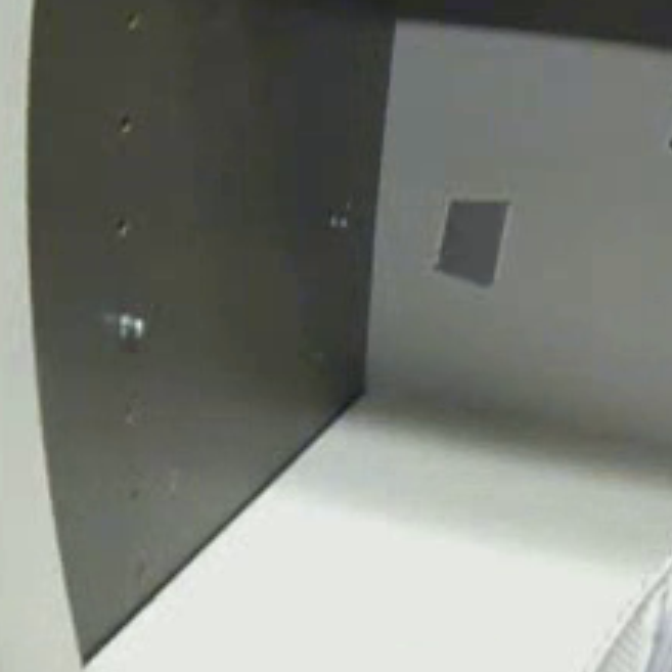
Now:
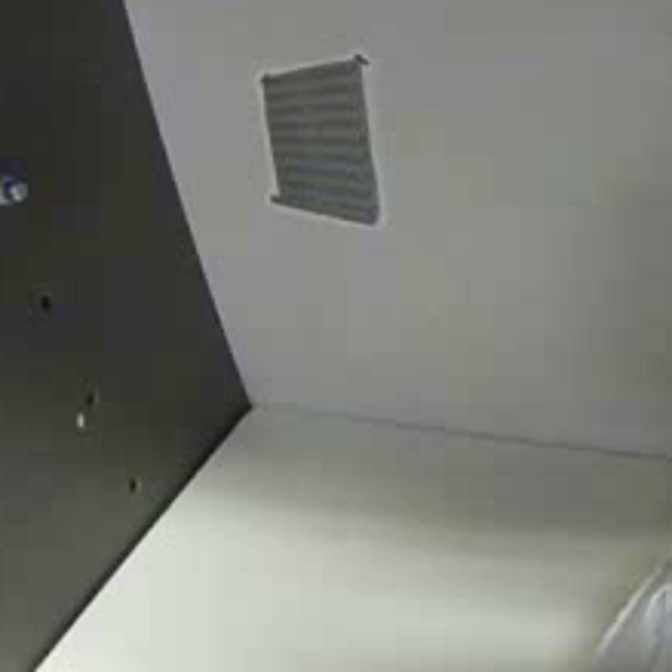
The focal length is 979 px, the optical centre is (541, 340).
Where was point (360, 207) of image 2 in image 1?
[482, 278]
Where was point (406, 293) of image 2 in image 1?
[491, 329]
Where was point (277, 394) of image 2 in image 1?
[383, 380]
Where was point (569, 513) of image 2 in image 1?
[558, 446]
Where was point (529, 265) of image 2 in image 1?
[563, 312]
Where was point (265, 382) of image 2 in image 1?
[379, 371]
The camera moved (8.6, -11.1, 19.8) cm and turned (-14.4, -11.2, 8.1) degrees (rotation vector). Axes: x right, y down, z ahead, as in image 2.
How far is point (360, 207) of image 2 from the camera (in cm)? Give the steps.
Match in image 1: (482, 278)
Lens distortion: too large to triangulate
Depth by eye ≈ 21.6 cm
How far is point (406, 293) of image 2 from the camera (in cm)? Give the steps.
Match in image 1: (491, 329)
Lens distortion: too large to triangulate
Depth by eye ≈ 23.0 cm
